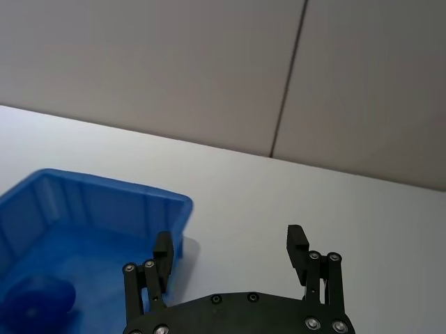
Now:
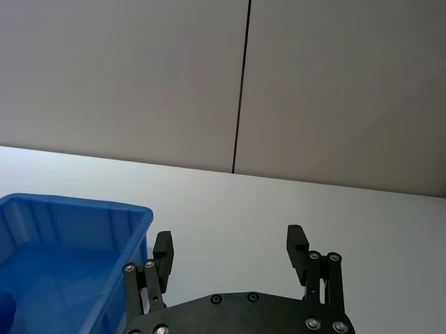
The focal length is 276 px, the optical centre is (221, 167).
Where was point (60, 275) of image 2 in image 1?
[91, 260]
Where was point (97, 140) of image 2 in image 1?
[129, 111]
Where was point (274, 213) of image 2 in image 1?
[318, 208]
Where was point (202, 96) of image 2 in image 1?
[247, 70]
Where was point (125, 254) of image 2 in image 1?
hidden
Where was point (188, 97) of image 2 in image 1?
[231, 70]
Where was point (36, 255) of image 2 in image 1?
[67, 235]
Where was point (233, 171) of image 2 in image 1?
[271, 155]
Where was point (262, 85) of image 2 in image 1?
[318, 61]
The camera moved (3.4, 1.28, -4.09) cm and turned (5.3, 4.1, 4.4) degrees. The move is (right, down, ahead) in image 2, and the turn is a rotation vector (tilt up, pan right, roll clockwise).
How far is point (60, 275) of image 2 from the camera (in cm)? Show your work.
Match in image 1: (91, 260)
Lens distortion: small
With the camera's turn undone = (91, 260) rotated by (-5.3, -4.1, -4.4) degrees = (69, 305)
Disparity in y = 305 - 275 = 30 px
Pixels from centre = 305 - 167 = 138 px
Depth = (focal length · move down - pixels from centre · move ahead) / disparity = (276 · 1.28 - 138 · (-4.09)) / 30 = (353.28 - (-564.42)) / 30 = 917.7 / 30 = 30.6 cm
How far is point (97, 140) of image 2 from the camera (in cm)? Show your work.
Match in image 1: (129, 111)
Lens distortion: small
With the camera's turn undone = (129, 111) rotated by (-5.3, -4.1, -4.4) degrees = (105, 144)
Disparity in x = 105 - 97 = 8 px, too small to triangulate
Depth ≈ 56.4 cm
